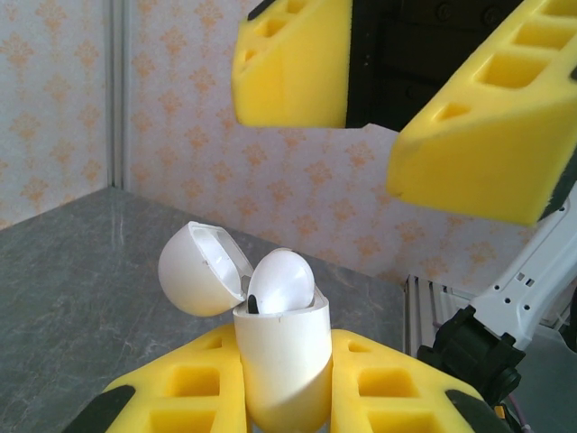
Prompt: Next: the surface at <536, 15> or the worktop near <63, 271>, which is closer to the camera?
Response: The surface at <536, 15> is nearer the lens.

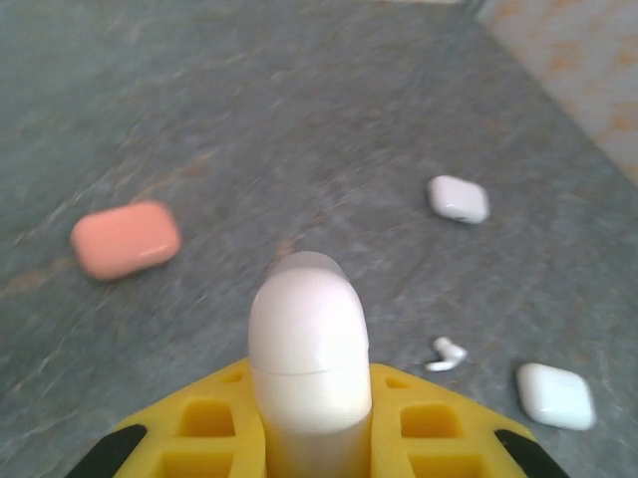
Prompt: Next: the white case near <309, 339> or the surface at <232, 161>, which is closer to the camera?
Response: The white case near <309, 339> is nearer the lens.

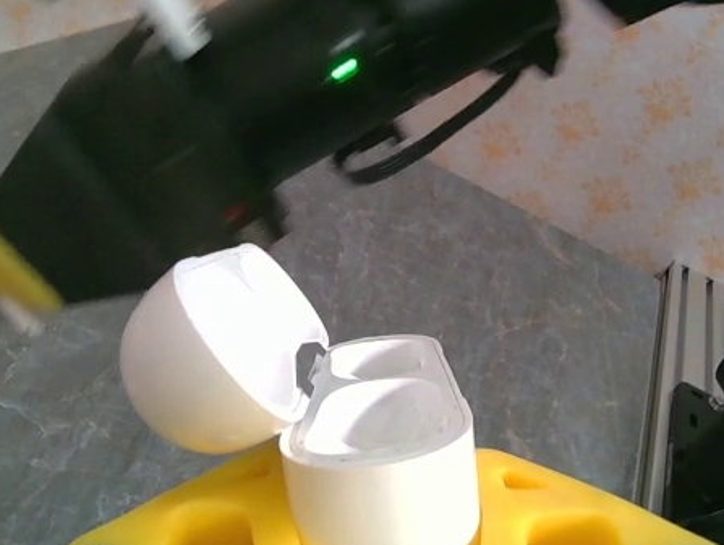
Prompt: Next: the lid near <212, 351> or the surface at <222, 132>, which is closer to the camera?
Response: The lid near <212, 351> is nearer the lens.

